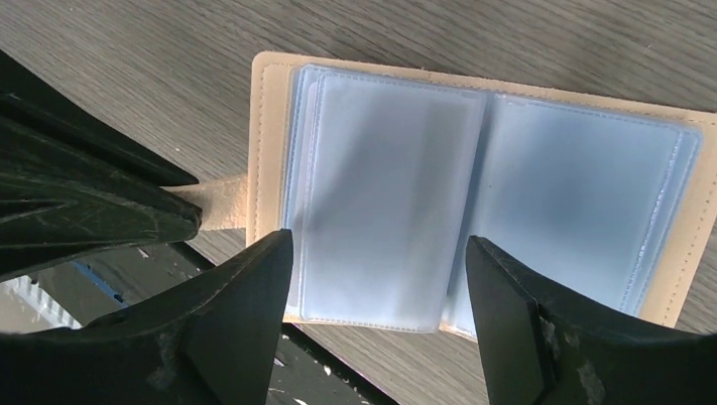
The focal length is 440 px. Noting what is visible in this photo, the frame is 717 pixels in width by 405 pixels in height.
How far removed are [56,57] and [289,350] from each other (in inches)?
8.16

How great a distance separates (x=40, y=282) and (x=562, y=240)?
0.331 metres

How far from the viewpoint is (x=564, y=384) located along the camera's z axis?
6.8 cm

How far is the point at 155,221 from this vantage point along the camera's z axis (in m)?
0.133

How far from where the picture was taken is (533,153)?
144 millimetres

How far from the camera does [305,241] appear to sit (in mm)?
160

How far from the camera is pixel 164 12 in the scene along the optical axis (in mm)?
208

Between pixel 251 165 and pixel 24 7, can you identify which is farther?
pixel 24 7

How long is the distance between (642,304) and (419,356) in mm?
94

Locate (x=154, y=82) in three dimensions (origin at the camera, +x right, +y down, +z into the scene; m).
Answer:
(-0.102, -0.060, 0.222)

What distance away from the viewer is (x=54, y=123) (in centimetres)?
11.4

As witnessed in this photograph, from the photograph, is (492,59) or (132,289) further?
(132,289)

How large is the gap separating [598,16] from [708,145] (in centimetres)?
5.3

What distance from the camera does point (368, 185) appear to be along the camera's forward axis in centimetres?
15.2

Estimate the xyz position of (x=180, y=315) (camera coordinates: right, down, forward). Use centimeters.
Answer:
(-3.1, 2.0, 7.9)

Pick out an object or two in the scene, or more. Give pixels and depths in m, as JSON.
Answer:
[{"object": "tan card holder", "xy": [715, 158], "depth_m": 0.128}]

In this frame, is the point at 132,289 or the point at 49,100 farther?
the point at 132,289

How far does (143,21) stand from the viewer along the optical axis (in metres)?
0.216
